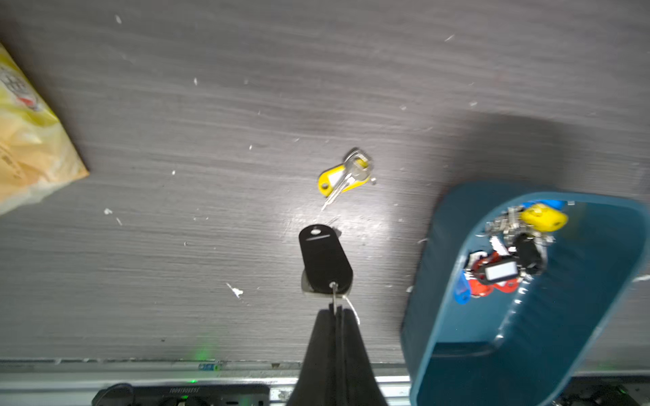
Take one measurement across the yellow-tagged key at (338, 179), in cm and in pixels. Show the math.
Physical size ≈ 5.2 cm
Endpoints: (319, 191), (370, 159)
Size in the image = √((370 - 319)² + (191 - 159)²) = 60 px
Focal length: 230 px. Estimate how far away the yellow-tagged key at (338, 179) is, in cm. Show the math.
Distance from the camera = focal length × physical size / size in the image = 230 × 5.2 / 60 = 19.9 cm
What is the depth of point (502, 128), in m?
0.201
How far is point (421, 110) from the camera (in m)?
0.190
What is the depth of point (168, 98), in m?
0.172
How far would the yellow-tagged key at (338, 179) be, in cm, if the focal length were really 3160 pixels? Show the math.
Distance from the camera = focal length × physical size / size in the image = 3160 × 5.2 / 60 = 273.9 cm
